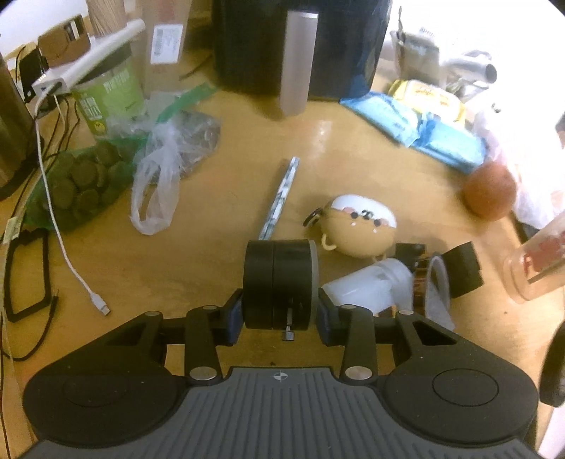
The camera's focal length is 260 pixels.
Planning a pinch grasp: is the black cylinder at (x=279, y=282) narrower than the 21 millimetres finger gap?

No.

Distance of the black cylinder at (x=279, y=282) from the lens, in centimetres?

The black cylinder at (x=279, y=282) appears at a camera distance of 11.8 centimetres.

